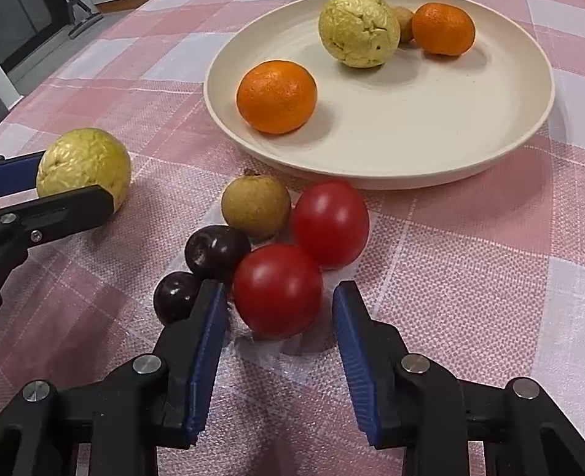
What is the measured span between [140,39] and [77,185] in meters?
0.268

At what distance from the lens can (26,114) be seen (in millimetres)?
298

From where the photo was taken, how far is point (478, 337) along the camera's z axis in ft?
0.387

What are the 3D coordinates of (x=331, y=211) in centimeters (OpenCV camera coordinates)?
(1.3, -0.9, 12.8)

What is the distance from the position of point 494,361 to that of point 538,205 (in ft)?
0.241

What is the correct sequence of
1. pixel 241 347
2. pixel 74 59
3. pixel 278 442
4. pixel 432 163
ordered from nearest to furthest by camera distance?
pixel 278 442 < pixel 241 347 < pixel 432 163 < pixel 74 59

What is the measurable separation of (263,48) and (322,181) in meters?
0.142

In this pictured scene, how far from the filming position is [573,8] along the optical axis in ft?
0.758

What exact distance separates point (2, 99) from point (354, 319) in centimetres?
173.8

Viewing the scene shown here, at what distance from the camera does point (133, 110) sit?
0.805ft

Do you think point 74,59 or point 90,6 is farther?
point 90,6

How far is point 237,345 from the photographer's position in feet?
0.444

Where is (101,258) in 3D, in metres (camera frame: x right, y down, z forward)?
(-0.096, 0.012, 0.172)

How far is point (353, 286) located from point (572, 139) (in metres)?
0.151

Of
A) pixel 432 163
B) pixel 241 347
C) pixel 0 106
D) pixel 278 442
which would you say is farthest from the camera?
pixel 0 106

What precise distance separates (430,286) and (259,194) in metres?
0.074

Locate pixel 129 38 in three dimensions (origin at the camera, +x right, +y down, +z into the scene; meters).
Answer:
(-0.179, -0.215, 0.341)

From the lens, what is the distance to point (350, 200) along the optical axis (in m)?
0.130

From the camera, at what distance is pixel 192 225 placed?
0.172 m

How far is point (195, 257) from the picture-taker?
0.138m

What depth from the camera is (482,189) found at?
15.1 centimetres

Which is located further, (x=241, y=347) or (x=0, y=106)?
(x=0, y=106)
